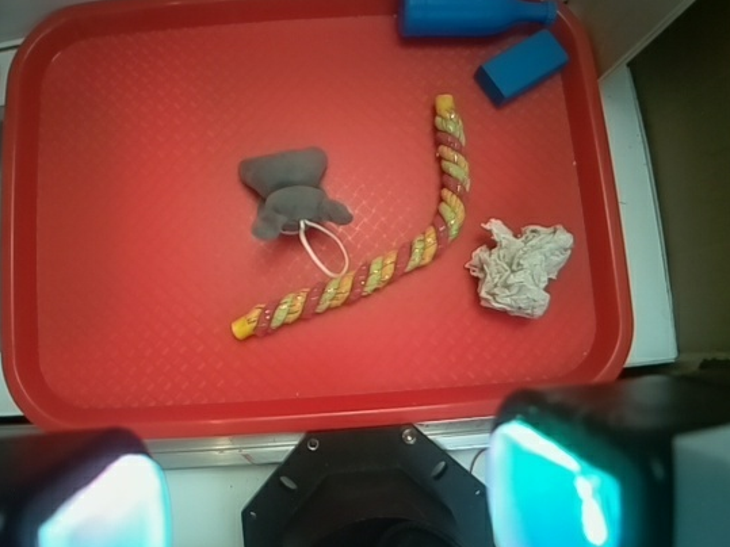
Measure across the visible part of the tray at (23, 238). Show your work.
Actual size ≈ 40.2 cm
Edges: (1, 226), (612, 187)
Size in the image = √((612 - 1)² + (226 - 187)²) = 612 px
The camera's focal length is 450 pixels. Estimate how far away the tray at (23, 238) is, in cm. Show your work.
Distance = focal length × actual size / size in the image = 450 × 40.2 / 612 = 29.6 cm
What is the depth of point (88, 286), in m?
0.289
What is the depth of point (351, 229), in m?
0.296
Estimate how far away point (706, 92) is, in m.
0.250
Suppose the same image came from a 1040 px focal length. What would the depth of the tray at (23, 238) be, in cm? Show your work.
Distance = focal length × actual size / size in the image = 1040 × 40.2 / 612 = 68.3 cm
